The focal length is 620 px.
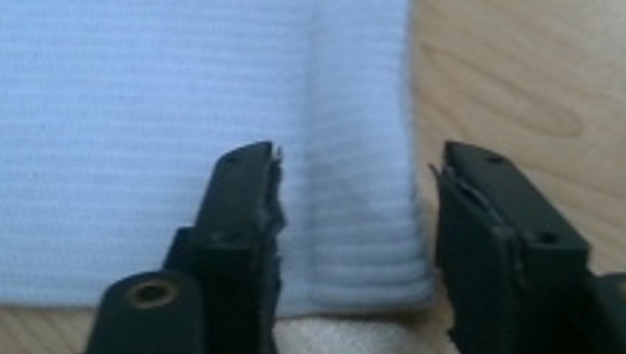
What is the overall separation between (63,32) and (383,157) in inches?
2.96

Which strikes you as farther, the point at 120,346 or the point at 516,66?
the point at 516,66

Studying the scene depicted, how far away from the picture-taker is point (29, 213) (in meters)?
0.11

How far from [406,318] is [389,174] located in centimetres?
2.7

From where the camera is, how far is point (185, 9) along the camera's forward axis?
11.3cm

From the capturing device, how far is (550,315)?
0.07 metres

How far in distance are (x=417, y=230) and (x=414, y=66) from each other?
4.9cm

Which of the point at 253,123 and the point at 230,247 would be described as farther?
the point at 253,123

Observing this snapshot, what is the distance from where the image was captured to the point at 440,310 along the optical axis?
0.10m

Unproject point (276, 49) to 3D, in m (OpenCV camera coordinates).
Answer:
(-0.006, -0.022, 0.106)

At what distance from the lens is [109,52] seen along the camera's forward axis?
124 millimetres

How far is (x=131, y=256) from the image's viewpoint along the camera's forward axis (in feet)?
0.32

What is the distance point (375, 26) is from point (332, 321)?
2.03 inches

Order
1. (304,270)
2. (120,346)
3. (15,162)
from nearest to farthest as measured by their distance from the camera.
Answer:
(120,346) → (304,270) → (15,162)

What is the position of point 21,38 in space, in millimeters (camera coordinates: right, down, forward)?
(-60, -29, 125)

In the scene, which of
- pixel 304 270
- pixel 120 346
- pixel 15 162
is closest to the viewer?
pixel 120 346

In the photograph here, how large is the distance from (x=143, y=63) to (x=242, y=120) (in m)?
0.03

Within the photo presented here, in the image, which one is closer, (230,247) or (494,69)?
(230,247)

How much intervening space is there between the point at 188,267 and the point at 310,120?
0.04m

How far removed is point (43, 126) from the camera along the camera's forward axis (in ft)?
0.39

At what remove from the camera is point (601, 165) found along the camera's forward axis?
0.12 m

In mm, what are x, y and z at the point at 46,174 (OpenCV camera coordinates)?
(-50, -1, 115)

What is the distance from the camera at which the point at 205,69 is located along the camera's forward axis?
106mm
